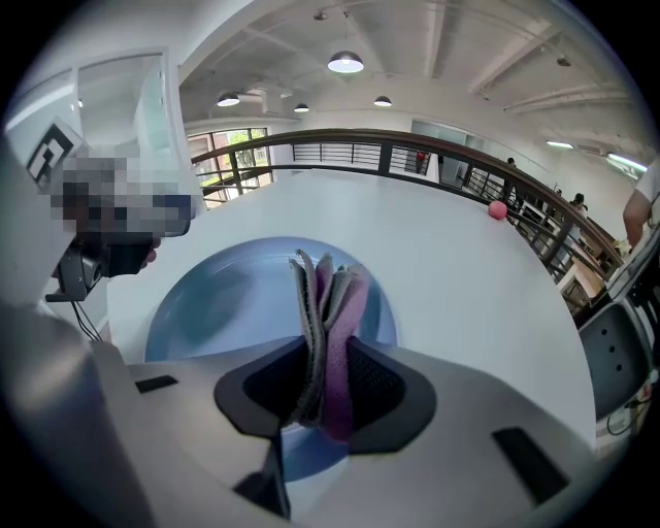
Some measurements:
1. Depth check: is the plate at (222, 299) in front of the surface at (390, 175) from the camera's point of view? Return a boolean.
True
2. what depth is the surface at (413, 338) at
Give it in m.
Approx. 0.147 m.
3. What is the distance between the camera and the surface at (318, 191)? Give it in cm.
Approx. 50.4 cm.
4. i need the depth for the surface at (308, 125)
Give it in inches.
Approx. 191.6 in.
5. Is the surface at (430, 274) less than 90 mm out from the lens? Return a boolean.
False
